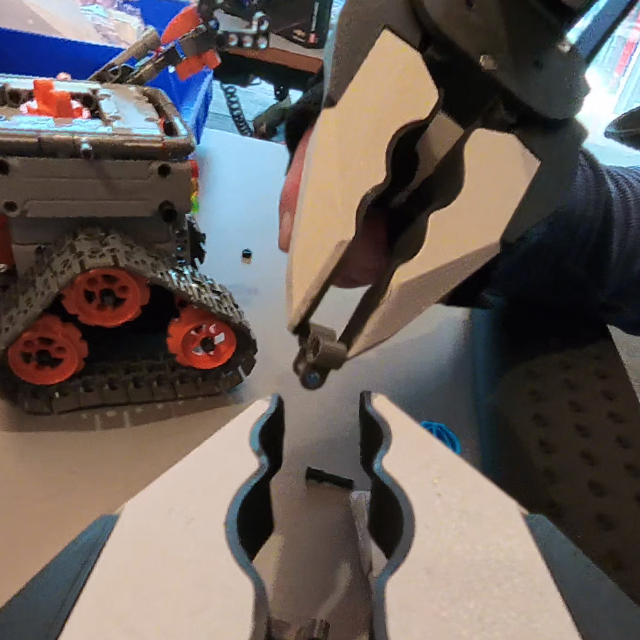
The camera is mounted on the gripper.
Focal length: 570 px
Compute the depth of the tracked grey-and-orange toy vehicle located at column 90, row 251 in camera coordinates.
~26.3 cm

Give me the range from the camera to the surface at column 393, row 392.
~33.9 cm

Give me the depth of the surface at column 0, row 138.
~25.1 cm

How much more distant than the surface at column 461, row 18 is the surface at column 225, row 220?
~28.4 cm

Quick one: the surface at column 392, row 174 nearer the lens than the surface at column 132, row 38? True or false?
true

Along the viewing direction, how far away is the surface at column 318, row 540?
~24.0 cm

